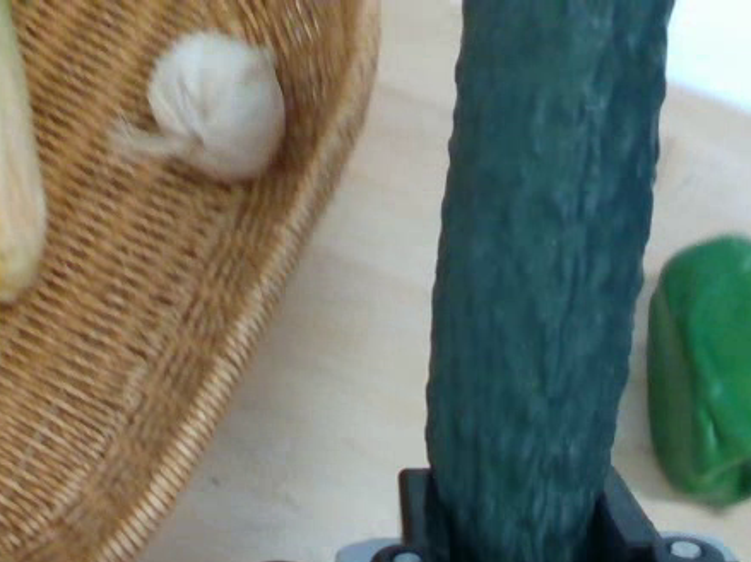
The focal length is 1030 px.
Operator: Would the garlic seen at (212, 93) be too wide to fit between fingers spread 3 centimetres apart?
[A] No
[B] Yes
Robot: B
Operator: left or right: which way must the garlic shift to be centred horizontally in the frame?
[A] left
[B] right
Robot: B
